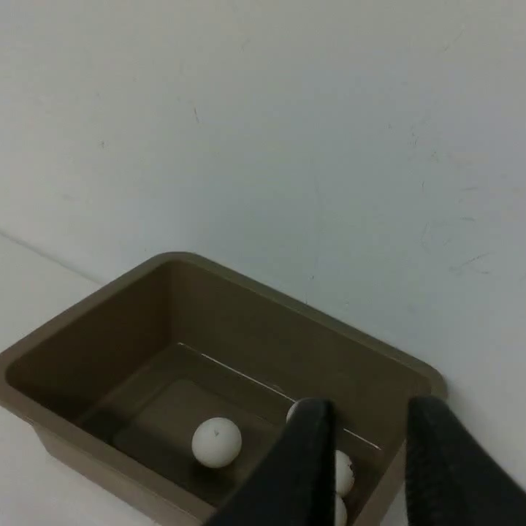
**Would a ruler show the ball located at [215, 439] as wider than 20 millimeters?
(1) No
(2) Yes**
(2)

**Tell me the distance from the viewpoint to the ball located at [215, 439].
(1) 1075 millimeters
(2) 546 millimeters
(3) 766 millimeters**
(2)

